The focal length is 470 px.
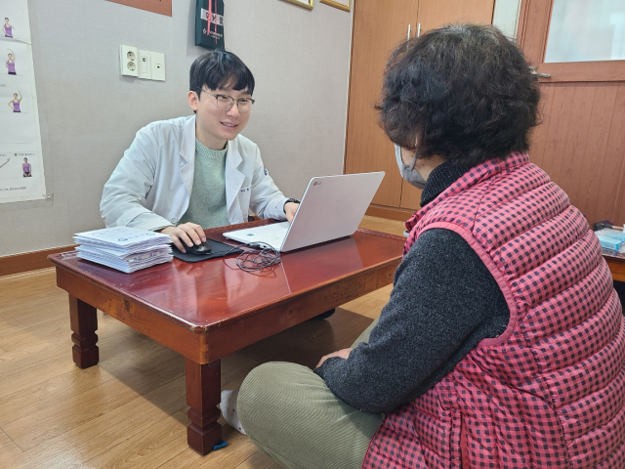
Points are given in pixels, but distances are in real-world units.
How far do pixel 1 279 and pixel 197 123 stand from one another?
1.23 metres

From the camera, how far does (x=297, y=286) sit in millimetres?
1164

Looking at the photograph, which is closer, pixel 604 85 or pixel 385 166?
pixel 604 85

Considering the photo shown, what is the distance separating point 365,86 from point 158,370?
3150 millimetres

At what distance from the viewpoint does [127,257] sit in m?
1.19

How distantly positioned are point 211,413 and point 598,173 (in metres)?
2.98

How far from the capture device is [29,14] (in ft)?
6.91

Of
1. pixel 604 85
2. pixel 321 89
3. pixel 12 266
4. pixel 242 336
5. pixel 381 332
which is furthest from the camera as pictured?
pixel 321 89

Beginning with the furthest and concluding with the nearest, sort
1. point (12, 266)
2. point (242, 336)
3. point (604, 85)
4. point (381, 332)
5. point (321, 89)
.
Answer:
point (321, 89) → point (604, 85) → point (12, 266) → point (242, 336) → point (381, 332)

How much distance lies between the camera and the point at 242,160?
196cm

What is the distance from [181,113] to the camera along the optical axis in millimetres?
2783

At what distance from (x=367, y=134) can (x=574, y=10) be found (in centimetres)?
168

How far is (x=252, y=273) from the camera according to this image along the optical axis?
1237mm

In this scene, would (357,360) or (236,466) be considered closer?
(357,360)

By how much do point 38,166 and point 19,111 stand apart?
0.85ft

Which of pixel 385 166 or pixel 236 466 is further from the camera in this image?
pixel 385 166

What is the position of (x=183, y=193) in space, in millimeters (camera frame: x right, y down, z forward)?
(-500, -156, 1810)

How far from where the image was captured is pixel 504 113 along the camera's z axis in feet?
2.30

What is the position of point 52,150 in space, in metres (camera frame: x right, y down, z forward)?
(-1.26, -0.41, 2.28)

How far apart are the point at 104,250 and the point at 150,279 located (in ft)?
0.58

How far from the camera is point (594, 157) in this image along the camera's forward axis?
10.0 ft

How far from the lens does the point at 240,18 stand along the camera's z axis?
3.00m

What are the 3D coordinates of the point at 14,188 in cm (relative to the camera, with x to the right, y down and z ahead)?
(-139, -22, 219)
